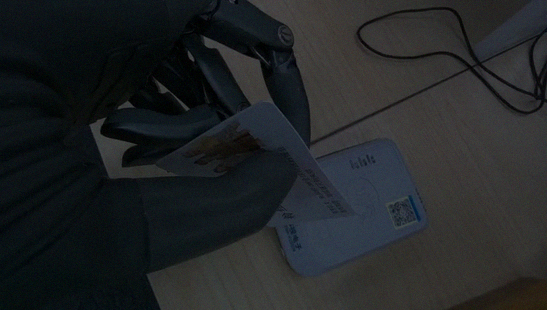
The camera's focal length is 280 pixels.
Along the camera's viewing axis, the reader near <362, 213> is 237 mm out.
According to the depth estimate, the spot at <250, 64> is 287 mm from the camera.
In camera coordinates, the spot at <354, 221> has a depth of 234 mm.
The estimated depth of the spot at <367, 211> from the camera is 238 mm.
